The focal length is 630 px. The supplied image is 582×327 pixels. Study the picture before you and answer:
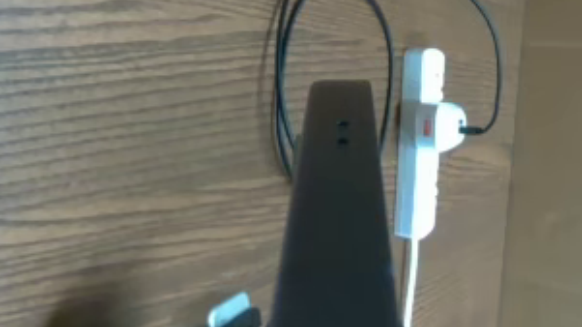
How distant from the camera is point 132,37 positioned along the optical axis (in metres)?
0.383

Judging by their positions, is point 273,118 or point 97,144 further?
point 273,118

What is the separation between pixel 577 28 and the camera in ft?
3.012

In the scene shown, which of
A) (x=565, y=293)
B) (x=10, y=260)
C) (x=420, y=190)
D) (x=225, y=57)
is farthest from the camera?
(x=565, y=293)

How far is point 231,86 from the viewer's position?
45.6 centimetres

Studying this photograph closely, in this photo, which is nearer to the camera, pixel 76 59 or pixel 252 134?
pixel 76 59

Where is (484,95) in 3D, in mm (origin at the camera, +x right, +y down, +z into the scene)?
(273, -95, 862)

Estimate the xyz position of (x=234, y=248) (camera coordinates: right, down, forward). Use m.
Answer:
(-0.041, 0.063, 0.483)

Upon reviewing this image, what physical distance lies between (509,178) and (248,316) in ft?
2.475

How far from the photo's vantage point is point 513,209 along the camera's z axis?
3.291 feet

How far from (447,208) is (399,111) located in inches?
7.93

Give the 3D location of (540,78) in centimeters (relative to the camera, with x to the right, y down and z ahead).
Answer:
(39.5, -13.5, 95.9)

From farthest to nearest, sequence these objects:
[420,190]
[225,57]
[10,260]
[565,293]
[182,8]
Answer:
[565,293] → [420,190] → [225,57] → [182,8] → [10,260]

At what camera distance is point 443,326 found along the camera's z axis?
0.840 metres

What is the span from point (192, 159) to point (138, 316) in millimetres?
106

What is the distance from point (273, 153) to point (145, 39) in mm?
153

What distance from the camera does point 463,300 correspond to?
892mm

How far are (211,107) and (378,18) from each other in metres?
0.240

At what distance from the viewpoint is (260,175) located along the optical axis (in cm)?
49.5

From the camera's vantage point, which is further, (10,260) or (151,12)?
(151,12)

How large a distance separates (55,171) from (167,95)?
0.088m

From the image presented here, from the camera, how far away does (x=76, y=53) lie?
13.99 inches

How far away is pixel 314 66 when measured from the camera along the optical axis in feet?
1.750
